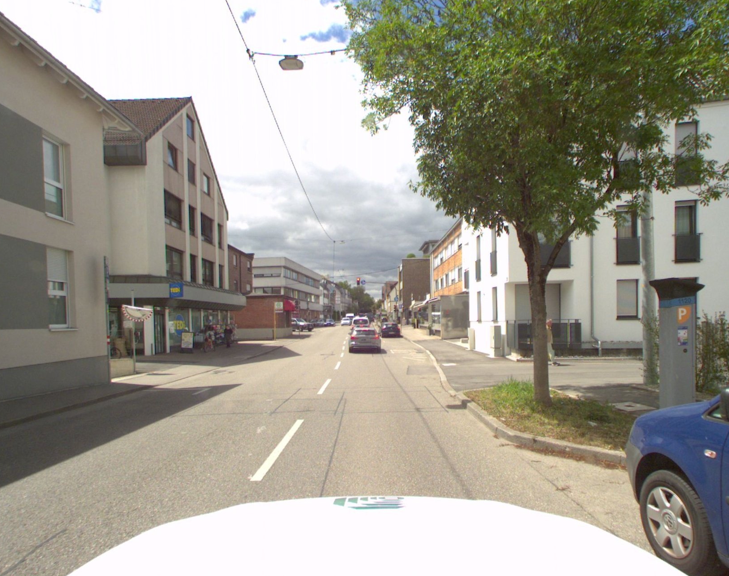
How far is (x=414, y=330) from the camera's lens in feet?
163

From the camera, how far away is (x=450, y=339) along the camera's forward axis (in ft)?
111

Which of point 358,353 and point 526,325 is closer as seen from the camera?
point 526,325

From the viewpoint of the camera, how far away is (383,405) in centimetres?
859

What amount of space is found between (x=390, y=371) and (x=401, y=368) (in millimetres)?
1097

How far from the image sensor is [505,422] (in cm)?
630

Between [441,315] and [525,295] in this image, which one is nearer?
[525,295]

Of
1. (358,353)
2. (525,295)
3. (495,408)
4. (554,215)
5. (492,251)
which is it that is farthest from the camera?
(358,353)

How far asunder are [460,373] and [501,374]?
125 cm

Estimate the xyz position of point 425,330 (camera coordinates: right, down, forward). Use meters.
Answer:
(6.57, 4.48, 46.69)

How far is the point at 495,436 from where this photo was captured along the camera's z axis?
588cm

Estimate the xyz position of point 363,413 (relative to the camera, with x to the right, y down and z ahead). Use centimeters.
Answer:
(-2, 221, 765)

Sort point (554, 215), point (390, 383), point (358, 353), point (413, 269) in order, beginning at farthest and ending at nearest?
point (413, 269) > point (358, 353) > point (390, 383) > point (554, 215)

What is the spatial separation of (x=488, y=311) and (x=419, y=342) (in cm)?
1201

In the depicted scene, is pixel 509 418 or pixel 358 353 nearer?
pixel 509 418

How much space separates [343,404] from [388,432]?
2608mm

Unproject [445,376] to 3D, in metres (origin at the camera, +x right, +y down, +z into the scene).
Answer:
(2.51, 2.69, 13.27)

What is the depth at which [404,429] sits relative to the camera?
6.49 metres

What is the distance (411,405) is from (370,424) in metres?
1.72

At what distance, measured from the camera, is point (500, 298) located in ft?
64.5

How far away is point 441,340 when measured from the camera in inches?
1297

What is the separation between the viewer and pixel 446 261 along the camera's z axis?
46221 millimetres

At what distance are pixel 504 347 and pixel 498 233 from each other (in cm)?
1267
